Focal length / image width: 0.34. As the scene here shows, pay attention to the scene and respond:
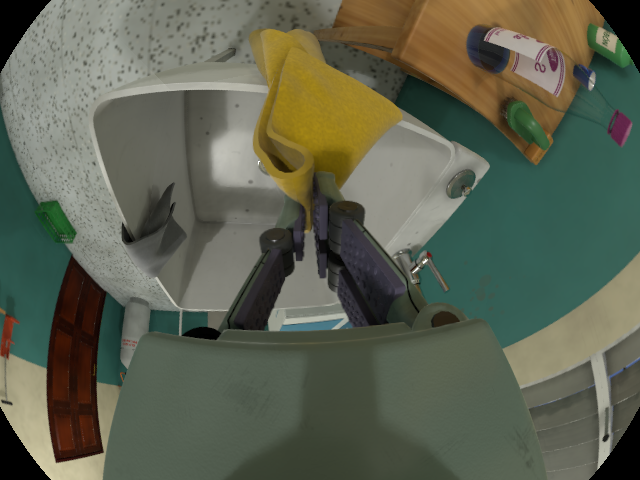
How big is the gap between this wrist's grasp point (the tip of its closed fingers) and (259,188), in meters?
0.549

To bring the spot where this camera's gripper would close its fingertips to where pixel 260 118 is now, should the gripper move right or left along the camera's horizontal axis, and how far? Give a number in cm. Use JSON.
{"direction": "left", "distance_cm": 3.4}

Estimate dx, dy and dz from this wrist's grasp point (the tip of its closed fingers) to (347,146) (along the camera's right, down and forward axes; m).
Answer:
(0.027, -0.057, 0.026)

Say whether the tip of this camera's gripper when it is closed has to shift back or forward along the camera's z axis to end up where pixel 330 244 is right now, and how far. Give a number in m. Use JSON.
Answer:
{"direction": "back", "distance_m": 0.034}

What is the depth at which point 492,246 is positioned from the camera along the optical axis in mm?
542

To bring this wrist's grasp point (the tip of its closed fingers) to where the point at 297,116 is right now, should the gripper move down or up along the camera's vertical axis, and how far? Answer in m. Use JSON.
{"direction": "up", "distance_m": 0.074}

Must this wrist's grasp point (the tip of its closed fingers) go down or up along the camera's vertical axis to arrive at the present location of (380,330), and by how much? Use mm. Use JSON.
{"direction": "down", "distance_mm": 35}

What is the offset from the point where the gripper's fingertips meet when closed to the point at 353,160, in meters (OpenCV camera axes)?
(0.032, -0.048, 0.031)

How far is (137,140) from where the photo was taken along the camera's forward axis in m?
0.225

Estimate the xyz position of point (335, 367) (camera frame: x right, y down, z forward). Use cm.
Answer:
(0.3, 2.2, 3.3)

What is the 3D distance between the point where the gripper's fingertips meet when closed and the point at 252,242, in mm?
611

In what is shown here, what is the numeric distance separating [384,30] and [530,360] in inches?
34.73

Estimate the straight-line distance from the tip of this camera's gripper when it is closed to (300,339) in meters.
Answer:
0.094

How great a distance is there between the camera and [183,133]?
0.416m

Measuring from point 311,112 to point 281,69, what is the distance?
0.049 meters

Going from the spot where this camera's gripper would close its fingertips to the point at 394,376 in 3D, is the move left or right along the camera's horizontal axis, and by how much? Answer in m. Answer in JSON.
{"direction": "right", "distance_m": 0.019}

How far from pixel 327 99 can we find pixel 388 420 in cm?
18.6

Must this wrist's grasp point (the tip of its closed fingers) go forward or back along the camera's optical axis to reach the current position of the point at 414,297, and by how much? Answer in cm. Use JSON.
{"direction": "back", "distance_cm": 7.4}

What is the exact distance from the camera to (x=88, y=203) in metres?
0.914

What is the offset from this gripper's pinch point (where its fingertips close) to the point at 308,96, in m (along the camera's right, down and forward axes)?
(-0.003, -0.095, 0.012)
